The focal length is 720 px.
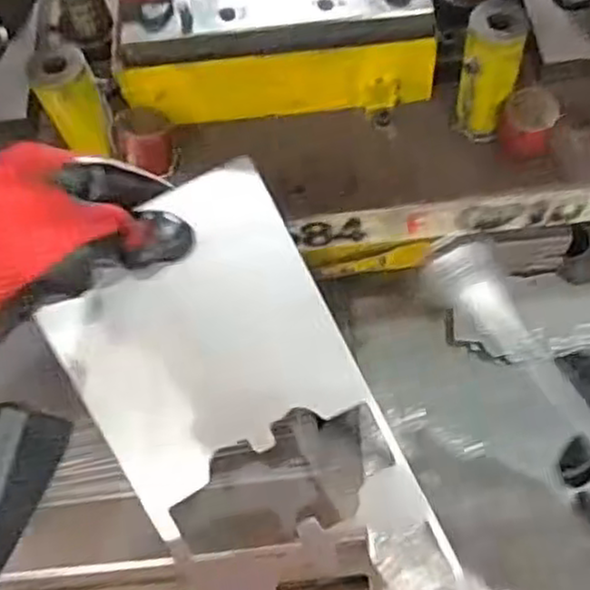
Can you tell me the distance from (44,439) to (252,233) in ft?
0.423

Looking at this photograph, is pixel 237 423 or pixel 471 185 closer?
pixel 237 423

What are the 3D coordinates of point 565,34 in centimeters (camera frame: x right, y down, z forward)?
(22.0, -21.1, 57.1)

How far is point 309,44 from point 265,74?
40mm

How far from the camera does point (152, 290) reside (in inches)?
13.47

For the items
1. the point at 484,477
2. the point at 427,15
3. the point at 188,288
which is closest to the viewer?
the point at 188,288

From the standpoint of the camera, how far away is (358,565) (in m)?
0.355

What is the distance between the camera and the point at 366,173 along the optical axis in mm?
549

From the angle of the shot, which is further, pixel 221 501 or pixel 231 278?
pixel 221 501

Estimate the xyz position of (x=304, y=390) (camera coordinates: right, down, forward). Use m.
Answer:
(0.005, 0.047, 0.352)

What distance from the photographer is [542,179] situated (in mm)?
536

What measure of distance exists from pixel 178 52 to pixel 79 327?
26.9 cm

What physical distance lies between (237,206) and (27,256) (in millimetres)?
100

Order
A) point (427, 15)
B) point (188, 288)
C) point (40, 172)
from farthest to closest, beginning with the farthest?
point (427, 15) > point (188, 288) > point (40, 172)

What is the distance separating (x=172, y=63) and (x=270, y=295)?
255mm

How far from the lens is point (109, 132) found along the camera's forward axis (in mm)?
532

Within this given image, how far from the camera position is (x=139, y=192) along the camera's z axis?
329 mm

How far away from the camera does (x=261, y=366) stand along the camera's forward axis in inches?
13.87

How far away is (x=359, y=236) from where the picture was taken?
0.558m

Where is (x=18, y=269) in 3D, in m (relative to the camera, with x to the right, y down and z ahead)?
(-0.103, -0.010, 0.281)

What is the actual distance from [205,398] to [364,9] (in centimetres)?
30.9

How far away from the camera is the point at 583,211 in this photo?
0.553m

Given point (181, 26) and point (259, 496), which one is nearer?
point (181, 26)
